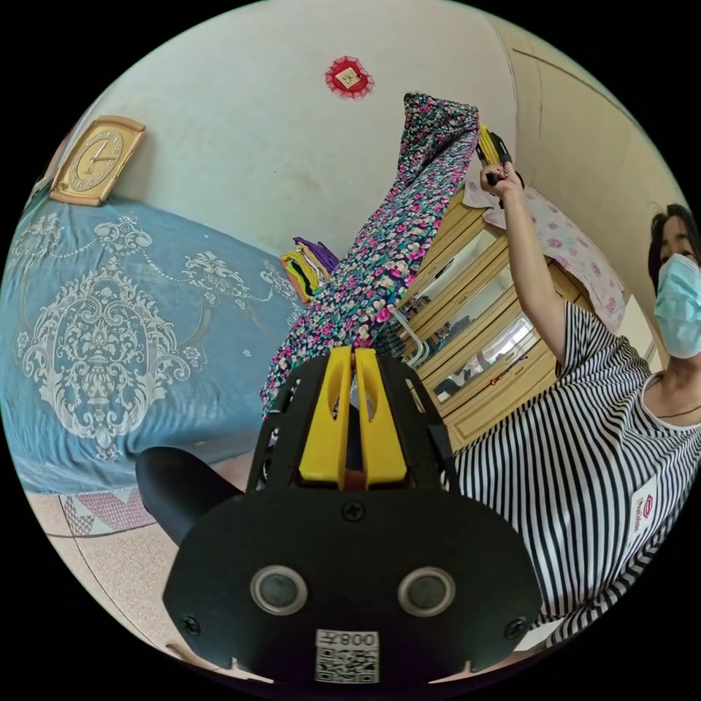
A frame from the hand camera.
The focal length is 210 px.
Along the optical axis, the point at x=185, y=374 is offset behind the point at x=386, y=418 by 33.3 cm.
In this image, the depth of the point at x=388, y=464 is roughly 6.5 cm.
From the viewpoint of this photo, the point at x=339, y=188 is 114.2 cm away.
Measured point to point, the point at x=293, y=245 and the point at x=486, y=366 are 211.1 cm apart.
